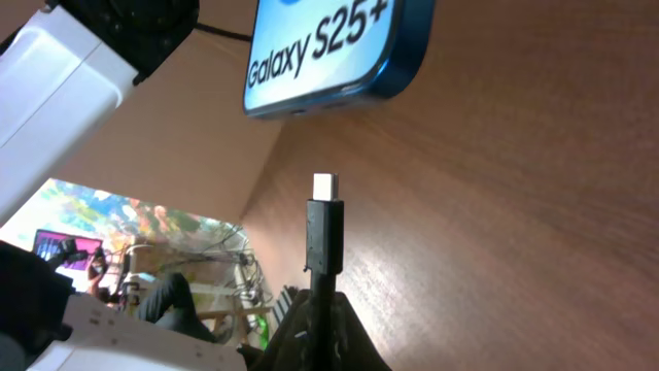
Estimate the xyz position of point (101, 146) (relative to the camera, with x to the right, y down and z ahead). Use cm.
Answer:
(-49.7, -8.3, 73.3)

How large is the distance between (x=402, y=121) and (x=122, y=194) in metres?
0.689

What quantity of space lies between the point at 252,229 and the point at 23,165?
64.3cm

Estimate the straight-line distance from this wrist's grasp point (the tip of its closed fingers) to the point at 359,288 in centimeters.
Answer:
40.9

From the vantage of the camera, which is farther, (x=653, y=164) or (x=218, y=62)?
(x=218, y=62)

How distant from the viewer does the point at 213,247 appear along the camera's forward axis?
8.076 feet

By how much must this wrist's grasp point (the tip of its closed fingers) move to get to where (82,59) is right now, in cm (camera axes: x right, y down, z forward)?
(-13.8, -10.6, 9.3)

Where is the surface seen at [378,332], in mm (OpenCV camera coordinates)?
(68, 193, 435)

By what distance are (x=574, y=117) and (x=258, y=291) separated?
2325mm

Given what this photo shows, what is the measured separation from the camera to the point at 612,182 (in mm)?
283

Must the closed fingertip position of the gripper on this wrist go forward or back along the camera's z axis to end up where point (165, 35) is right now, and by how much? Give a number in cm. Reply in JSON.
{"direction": "forward", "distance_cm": 10.6}

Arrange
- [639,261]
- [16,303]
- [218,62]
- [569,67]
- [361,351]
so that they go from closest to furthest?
[361,351] < [16,303] < [639,261] < [569,67] < [218,62]

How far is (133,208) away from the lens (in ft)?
7.062

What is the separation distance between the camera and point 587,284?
27.7cm

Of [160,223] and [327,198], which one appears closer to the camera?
[327,198]

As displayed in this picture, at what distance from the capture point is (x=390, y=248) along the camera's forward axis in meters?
0.459

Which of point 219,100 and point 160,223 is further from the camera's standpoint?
point 160,223

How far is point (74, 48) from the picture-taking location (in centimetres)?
18.4

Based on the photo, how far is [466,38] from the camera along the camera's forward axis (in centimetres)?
45.7

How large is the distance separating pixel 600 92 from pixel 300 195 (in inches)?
19.87

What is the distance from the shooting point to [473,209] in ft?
1.243

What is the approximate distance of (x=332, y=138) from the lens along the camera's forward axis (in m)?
0.660

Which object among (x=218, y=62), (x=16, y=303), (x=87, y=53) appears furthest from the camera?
(x=218, y=62)

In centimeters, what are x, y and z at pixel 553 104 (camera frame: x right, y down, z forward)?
(23.3, -8.2, 34.1)

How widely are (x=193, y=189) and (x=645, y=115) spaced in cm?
83.6

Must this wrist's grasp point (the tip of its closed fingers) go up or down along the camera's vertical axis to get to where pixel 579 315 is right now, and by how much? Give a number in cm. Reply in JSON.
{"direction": "down", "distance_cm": 7.4}

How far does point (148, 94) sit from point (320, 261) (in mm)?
759
